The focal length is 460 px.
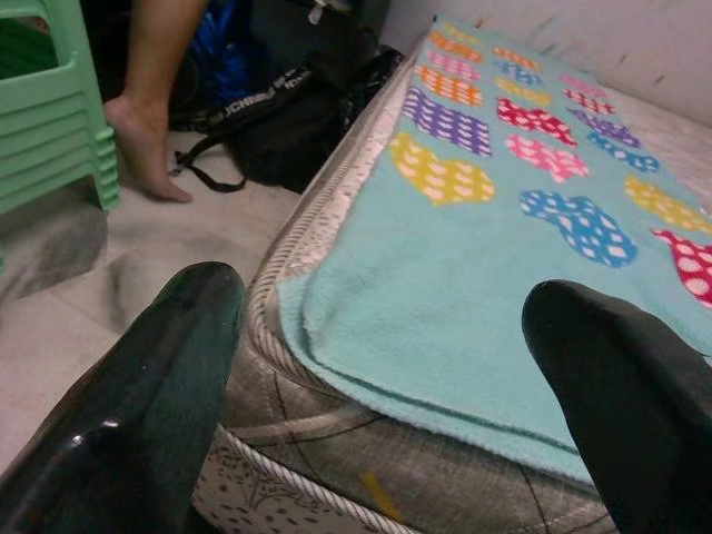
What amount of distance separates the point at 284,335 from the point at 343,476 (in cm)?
8.6

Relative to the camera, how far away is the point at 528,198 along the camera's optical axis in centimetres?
49.5

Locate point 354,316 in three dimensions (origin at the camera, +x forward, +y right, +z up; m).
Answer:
(0.279, -0.004, -0.033)

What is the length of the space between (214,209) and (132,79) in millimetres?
296

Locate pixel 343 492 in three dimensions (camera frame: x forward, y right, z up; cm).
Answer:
(25.5, -1.0, -13.1)

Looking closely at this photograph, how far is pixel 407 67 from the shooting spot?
0.788 m

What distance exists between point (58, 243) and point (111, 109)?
27.0 cm

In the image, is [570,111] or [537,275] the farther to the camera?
[570,111]

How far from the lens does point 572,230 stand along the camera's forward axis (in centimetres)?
46.3

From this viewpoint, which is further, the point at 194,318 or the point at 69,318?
the point at 69,318

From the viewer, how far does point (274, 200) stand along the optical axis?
1101mm

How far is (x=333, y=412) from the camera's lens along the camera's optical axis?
0.244 meters

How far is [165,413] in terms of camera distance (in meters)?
0.062

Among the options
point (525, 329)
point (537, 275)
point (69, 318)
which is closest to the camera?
point (525, 329)

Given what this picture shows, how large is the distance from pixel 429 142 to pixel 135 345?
1.651 feet

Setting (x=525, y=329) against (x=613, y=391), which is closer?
(x=613, y=391)

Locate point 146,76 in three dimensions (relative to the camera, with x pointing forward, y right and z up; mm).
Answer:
(852, -408, 355)

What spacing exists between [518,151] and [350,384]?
18.87 inches

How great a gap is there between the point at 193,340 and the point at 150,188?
0.984 metres

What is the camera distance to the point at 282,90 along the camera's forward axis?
3.792ft

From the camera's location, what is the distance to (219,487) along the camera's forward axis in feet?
0.974

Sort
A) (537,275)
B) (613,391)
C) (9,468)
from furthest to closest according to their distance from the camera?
(537,275) → (613,391) → (9,468)

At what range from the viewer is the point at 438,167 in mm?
488
